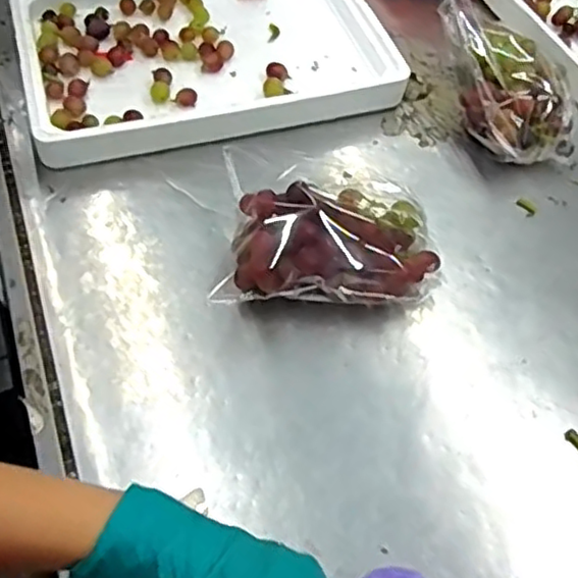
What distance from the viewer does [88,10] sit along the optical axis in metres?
0.934

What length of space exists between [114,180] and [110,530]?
20.89 inches

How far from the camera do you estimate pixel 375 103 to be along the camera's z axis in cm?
88.5

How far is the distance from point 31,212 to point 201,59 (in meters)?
0.315

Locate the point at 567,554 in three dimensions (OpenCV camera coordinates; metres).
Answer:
(0.248, 0.233, 0.627)

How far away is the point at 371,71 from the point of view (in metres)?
0.916

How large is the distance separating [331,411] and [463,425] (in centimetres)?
13.0

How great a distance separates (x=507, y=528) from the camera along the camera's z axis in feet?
2.055

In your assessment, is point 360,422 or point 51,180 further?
point 51,180

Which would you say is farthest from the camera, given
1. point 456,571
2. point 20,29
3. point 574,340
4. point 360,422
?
point 20,29

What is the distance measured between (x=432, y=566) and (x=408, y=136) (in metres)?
0.533

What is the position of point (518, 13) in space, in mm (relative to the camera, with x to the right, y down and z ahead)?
(375, -450, 1055)

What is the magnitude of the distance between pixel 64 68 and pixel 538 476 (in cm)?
73.8

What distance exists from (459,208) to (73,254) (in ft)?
1.515

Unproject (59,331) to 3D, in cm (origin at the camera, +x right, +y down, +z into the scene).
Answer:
(-22.9, 4.0, 69.1)

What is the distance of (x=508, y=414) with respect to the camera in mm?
690

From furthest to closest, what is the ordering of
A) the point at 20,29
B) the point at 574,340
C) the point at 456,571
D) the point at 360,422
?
the point at 20,29
the point at 574,340
the point at 360,422
the point at 456,571

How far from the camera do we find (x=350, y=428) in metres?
0.662

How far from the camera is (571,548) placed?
631 millimetres

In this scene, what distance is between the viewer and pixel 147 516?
1.202ft

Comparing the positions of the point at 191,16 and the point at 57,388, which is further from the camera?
the point at 191,16

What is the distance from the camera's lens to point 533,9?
3.490 ft
